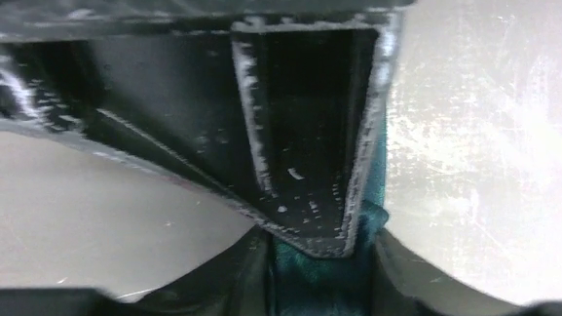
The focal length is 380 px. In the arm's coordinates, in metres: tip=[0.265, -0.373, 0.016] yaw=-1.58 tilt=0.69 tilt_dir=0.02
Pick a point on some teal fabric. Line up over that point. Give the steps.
Teal fabric: pixel (310, 290)
Spot straight below the gripper: (319, 225)
Gap right in the image ≈ -0.002 m
Gap up in the image ≈ -0.015 m
Image right, in the arm's axes = (cos(yaw), sin(yaw)) = (cos(-1.58), sin(-1.58)) = (-0.009, -1.000)
Image up, in the arm's axes = (-sin(yaw), cos(yaw)) = (1.000, -0.009)
Move = gap right × image right + gap up × image up = -0.002 × (-0.009, -1.000) + (-0.015) × (1.000, -0.009) = (-0.015, 0.002) m
Goal = tip + move = (0.265, -0.373) + (-0.015, 0.002) = (0.250, -0.371) m
Length of the move = √((-0.015)² + 0.002²) = 0.015 m
Lined up already (within 0.02 m)? 0.015 < 0.02, so yes
